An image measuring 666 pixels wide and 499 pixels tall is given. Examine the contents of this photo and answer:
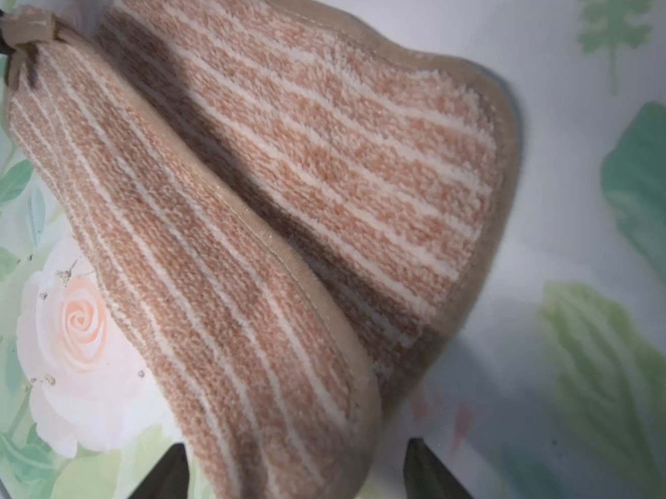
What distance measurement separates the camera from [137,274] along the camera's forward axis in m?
0.13

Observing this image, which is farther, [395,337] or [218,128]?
[218,128]

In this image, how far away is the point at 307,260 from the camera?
0.443 ft

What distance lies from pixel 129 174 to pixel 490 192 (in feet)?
0.47

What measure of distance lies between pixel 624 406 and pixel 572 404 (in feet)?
0.04

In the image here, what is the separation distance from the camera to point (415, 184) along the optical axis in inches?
5.11

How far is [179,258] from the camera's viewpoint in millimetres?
130

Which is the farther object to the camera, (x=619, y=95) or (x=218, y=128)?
(x=218, y=128)

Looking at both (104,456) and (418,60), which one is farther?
(104,456)

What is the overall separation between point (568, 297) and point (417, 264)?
4.4 cm

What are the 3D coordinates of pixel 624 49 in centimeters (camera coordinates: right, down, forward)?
(8.8, -5.7, 12.0)

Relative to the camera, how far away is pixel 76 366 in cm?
17.1

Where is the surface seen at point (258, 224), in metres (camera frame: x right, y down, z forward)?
(-0.029, -0.009, 0.128)

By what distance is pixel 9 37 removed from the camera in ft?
0.45

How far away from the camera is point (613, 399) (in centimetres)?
11.1

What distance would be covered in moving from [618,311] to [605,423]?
31 mm

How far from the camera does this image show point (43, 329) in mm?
181

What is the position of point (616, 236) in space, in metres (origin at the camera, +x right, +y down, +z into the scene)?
(0.083, -0.004, 0.115)

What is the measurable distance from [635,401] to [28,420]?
0.28m

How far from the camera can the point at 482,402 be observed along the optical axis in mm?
119
